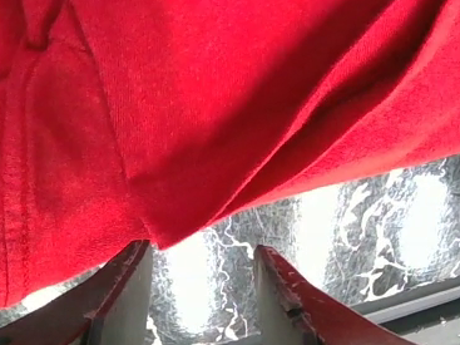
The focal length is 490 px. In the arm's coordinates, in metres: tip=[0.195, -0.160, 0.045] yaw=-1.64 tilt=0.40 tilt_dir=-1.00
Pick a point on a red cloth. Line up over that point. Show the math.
Red cloth: at (58, 74)
Going straight down, the gripper lands at: (187, 222)
Offset right in the image ≈ -0.033 m
Offset up in the image ≈ 0.056 m
Image right, in the arm's axes = (cos(yaw), sin(yaw)) = (cos(-1.64), sin(-1.64)) = (-0.069, -0.998)
Image up, in the arm's axes = (-sin(yaw), cos(yaw)) = (0.998, -0.069)
Move = offset right · image right + offset up · image up = -0.033 · (-0.069, -0.998) + 0.056 · (0.998, -0.069) = (0.058, 0.029) m
New position = tip + move = (0.195, -0.160) + (0.058, 0.029) = (0.253, -0.131) m
Length of the move = √(0.058² + 0.029²) = 0.065 m
Lined up already (within 0.02 m)? 0.065 ≥ 0.02, so no
